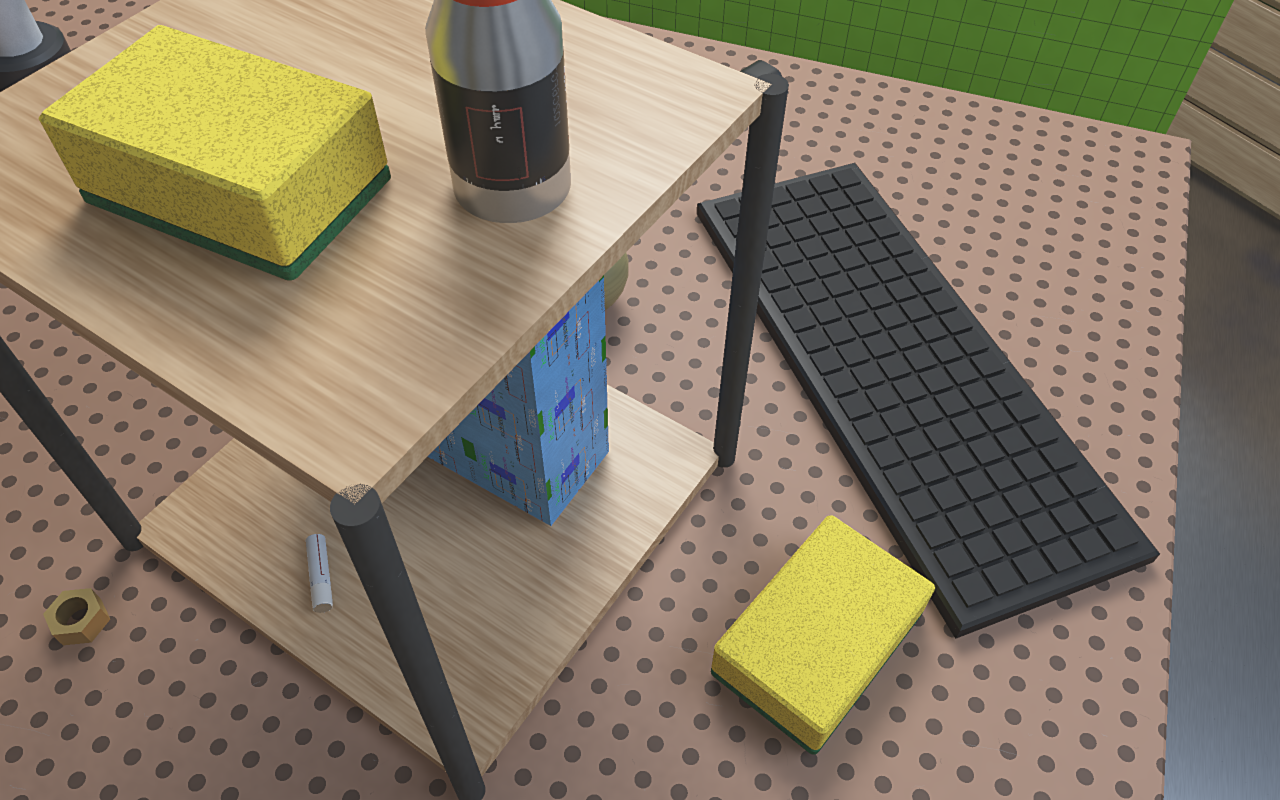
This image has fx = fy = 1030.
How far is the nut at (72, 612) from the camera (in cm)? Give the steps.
Physical span ≈ 3.1 cm
Edge pixels: (57, 597), (96, 636)
Span in the image = √((96 − 57)² + (636 − 597)²) = 55 px
Depth = focal length × physical span / span in the image = 1030 × 3.1 / 55 = 58.1 cm
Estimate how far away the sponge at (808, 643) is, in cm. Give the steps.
Physical span ≈ 10.9 cm
Edge pixels: (757, 711), (880, 548)
Span in the image = √((880 − 757)² + (711 − 548)²) = 204 px
Depth = focal length × physical span / span in the image = 1030 × 10.9 / 204 = 55.0 cm
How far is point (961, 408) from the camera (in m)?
0.630
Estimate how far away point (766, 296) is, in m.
0.690
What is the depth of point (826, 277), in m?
0.701
